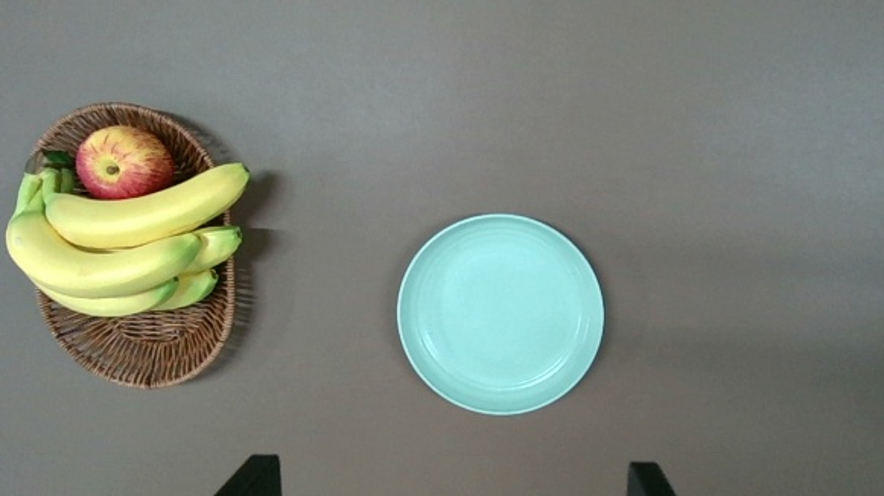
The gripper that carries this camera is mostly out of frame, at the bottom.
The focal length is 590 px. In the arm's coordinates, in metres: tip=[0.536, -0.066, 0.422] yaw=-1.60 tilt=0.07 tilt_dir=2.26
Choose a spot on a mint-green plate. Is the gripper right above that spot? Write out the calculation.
Mint-green plate: at (502, 311)
Spot straight below the gripper: (503, 277)
Offset right in the picture ≈ -0.002 m
Offset up in the picture ≈ -0.034 m
Picture right, in the arm's axes = (cos(yaw), sin(yaw)) = (cos(-1.60), sin(-1.60)) = (-0.029, -1.000)
Picture up, in the arm's axes = (-sin(yaw), cos(yaw)) = (1.000, -0.029)
Move = offset right · picture right + offset up · picture up = -0.002 · (-0.029, -1.000) + (-0.034) · (1.000, -0.029) = (-0.034, 0.003) m
Goal = tip + move = (0.536, -0.066) + (-0.034, 0.003) = (0.502, -0.063) m
Distance to move = √((-0.034)² + 0.003²) = 0.034 m
Lined up (within 0.02 m)? 0.034 ≥ 0.02, so no
